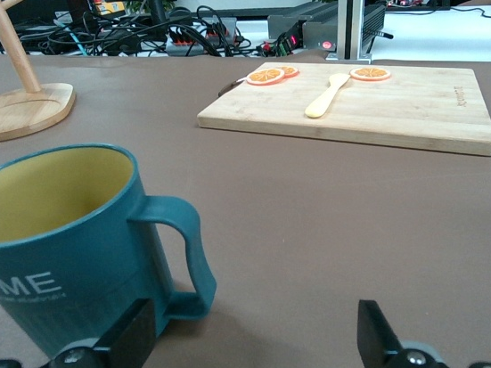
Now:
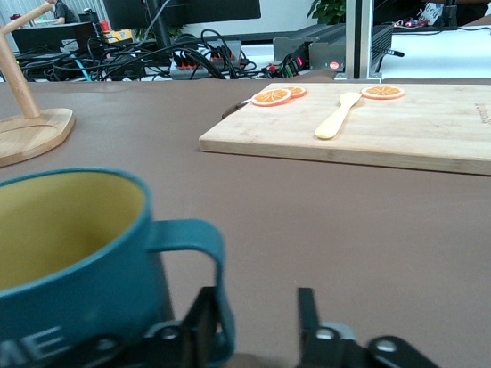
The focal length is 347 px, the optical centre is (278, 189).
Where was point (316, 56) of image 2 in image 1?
[310, 35]
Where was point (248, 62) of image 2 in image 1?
[242, 40]
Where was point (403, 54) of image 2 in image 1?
[392, 36]
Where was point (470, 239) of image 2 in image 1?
[434, 207]
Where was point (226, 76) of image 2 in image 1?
[222, 53]
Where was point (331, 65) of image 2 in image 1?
[324, 45]
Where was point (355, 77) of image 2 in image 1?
[346, 57]
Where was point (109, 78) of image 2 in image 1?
[105, 53]
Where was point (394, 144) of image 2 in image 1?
[376, 124]
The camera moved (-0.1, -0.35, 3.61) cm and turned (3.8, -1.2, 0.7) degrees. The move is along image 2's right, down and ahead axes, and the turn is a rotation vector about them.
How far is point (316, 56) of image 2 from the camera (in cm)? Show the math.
In image 1: (310, 35)
Lens distortion: small
Corrected for the turn = (310, 35) rotated by (-3.8, 1.2, -0.7) degrees = (315, 61)
Shift in y = 61 - 56 = 5 px, too small to triangulate
Depth by eye ~ 71.1 cm
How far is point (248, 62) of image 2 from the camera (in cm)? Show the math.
In image 1: (242, 40)
Lens distortion: small
Corrected for the turn = (242, 40) rotated by (-3.8, 1.2, -0.7) degrees = (249, 67)
Shift in y = 67 - 62 = 5 px, too small to triangulate
Depth by eye ~ 82.2 cm
